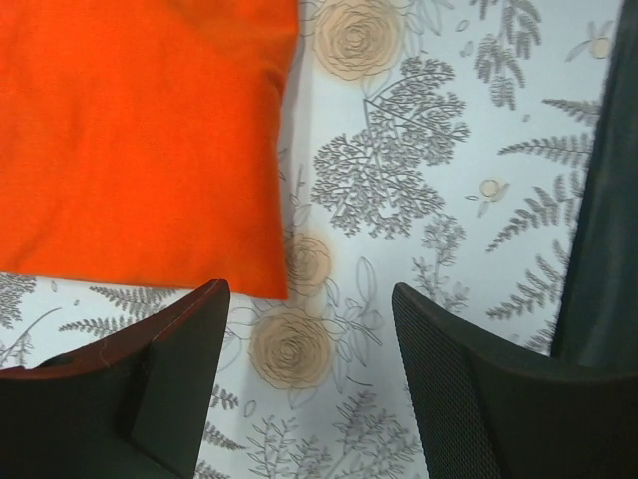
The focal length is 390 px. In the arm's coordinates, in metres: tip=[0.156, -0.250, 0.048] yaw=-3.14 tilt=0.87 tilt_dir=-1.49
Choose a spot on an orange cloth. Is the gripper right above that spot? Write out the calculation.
Orange cloth: at (141, 105)
Spot straight below the gripper: (314, 281)
Gap right in the image ~ -0.077 m
Gap up in the image ~ 0.078 m
Image right, in the arm's axes = (cos(yaw), sin(yaw)) = (cos(-3.14), sin(-3.14)) = (-1.000, -0.002)
Image up, in the arm's axes = (-sin(yaw), cos(yaw)) = (0.002, -1.000)
Move = gap right * image right + gap up * image up = -0.077 * (-1.000, -0.002) + 0.078 * (0.002, -1.000) = (0.077, -0.078) m
Target = tip + move = (0.156, -0.250) + (0.077, -0.078) = (0.233, -0.328) m
Length of the move = sqrt(0.077**2 + (-0.078)**2) = 0.110 m
Lined up (within 0.02 m)? 0.110 >= 0.02, so no
